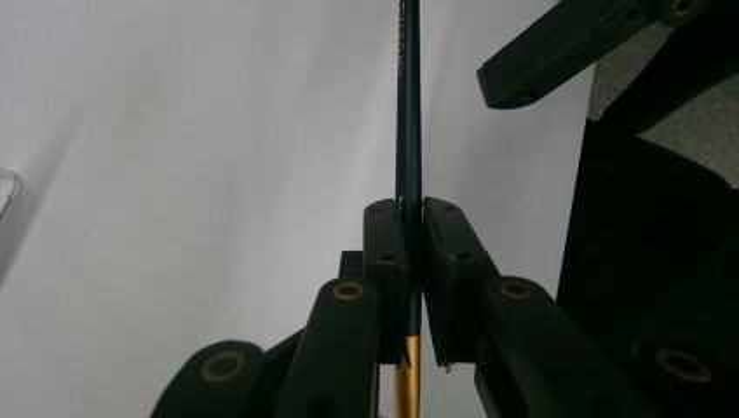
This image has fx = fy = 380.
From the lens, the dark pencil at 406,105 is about 9.4 centimetres away.
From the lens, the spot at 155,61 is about 22.7 centimetres away.
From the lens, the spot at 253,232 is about 21.3 centimetres away.
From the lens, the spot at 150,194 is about 21.2 centimetres away.
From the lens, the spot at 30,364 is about 19.1 centimetres away.
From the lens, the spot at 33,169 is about 20.9 centimetres away.
